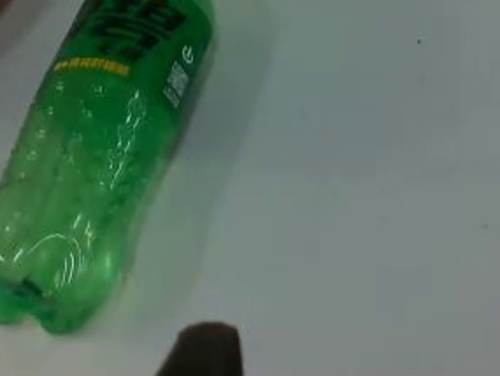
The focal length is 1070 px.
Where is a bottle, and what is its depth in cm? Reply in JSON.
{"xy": [48, 243], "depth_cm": 40.6}
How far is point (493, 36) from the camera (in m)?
0.530
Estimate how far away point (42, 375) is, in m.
0.422
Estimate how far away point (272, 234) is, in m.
0.460
